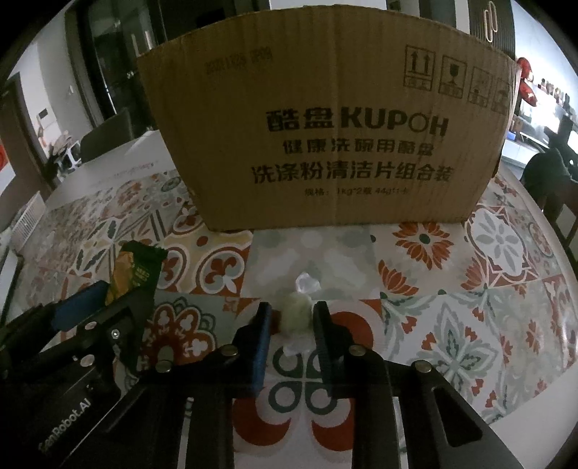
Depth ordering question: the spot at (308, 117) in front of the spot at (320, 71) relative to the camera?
nope
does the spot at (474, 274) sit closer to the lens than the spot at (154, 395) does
nope
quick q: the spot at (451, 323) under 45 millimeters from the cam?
nope
